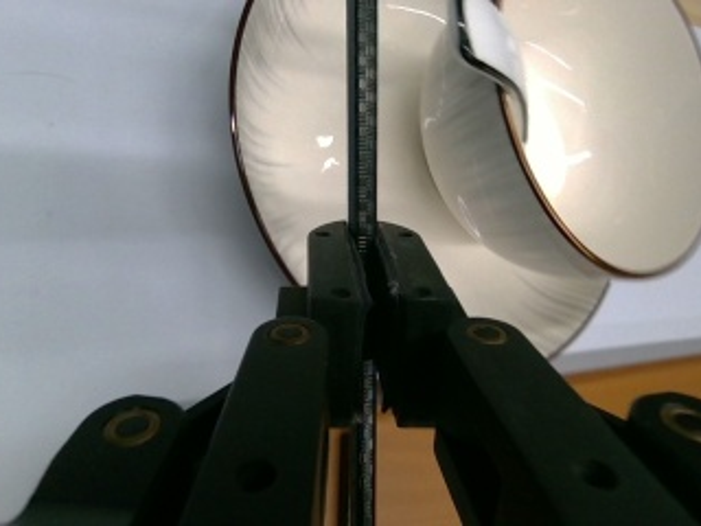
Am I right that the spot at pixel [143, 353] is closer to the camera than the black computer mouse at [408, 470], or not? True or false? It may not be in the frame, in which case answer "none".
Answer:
none
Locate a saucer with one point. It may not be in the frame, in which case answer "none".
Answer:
[325, 165]
